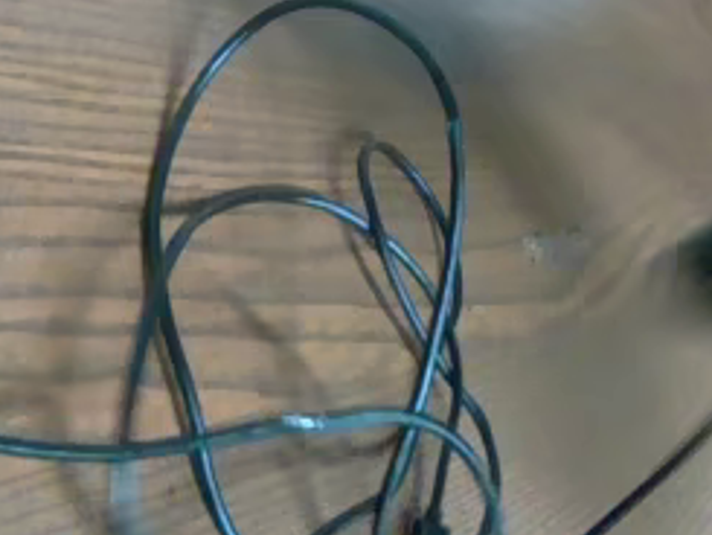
deeper object, the spot at (149,94) vs the spot at (466,391):
the spot at (466,391)
estimated depth of the spot at (472,484):
42 cm
estimated 3D distance, the spot at (466,391) to the spot at (611,519):
14 cm
the spot at (603,196) depth value:
60 cm
spatial distance the spot at (149,94) to the spot at (469,141):
21 cm
straight-line distance the spot at (472,484) to the spot at (603,196):
26 cm
the spot at (594,321) observed depth:
55 cm
